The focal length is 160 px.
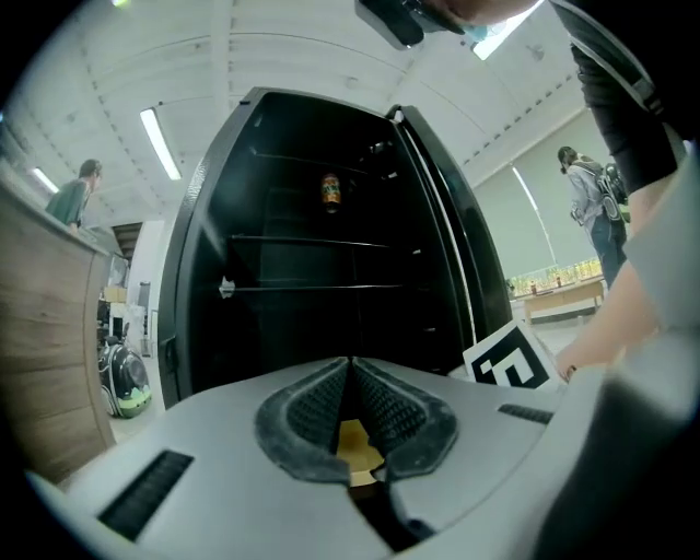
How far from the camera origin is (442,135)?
2097 mm

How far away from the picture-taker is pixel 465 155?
8.176 feet

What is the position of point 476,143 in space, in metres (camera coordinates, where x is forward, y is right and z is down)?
(2.168, 2.387, -2.564)

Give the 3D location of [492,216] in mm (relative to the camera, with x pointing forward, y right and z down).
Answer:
(2676, 2918, -1279)

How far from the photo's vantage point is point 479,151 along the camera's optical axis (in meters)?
2.327

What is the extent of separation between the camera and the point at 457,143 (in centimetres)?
223.7

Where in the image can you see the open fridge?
[202, 264]

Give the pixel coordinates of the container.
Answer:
(330, 191)

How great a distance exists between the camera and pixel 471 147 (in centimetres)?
225.8

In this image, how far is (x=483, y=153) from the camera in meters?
2.288

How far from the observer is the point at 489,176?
2.502 metres

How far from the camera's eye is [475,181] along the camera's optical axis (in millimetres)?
2733
